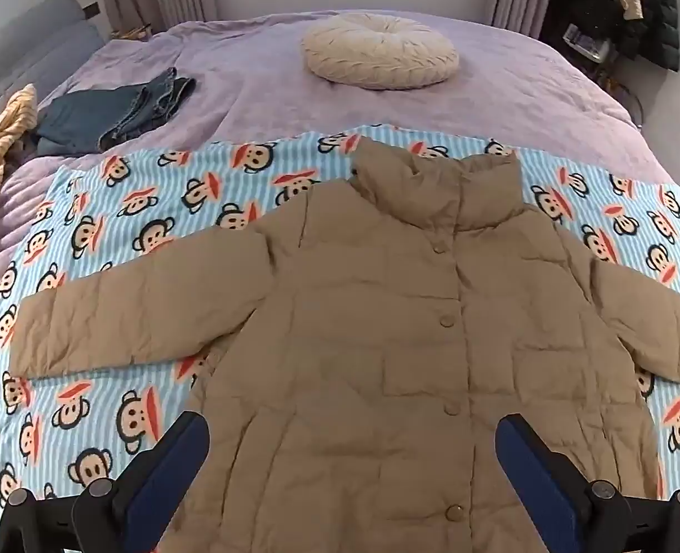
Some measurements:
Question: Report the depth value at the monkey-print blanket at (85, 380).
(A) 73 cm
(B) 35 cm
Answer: B

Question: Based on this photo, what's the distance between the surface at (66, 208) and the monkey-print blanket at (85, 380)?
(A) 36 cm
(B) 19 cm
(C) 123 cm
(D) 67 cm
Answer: A

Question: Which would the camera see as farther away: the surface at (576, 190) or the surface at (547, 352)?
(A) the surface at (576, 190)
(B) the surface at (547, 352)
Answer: A

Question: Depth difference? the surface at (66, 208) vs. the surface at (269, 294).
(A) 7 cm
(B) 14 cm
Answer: B

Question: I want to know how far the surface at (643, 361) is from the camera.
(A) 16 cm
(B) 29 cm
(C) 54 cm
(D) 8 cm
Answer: B

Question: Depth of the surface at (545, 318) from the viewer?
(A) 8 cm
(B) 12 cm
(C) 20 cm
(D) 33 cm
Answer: D

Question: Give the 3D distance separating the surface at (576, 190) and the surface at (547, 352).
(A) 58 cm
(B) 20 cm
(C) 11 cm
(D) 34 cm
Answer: D

